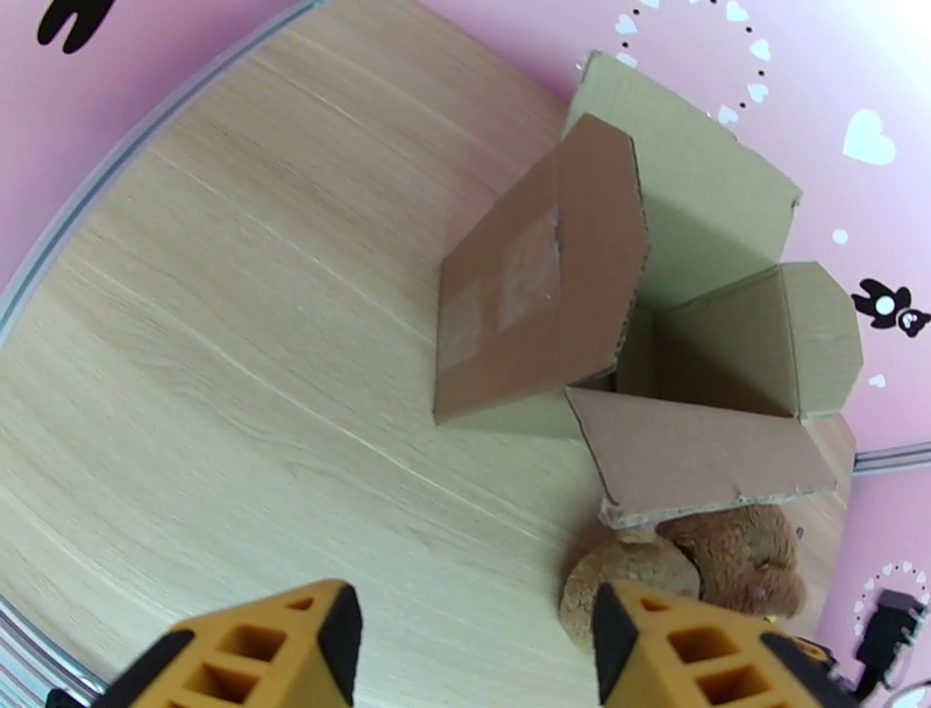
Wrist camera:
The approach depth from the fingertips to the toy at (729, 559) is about 16.9 cm.
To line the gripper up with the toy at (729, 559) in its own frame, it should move 21.3 cm to the right and 21.9 cm down.
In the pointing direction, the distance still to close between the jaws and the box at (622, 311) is 11.3 cm.
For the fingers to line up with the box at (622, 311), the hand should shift 5.5 cm to the right.
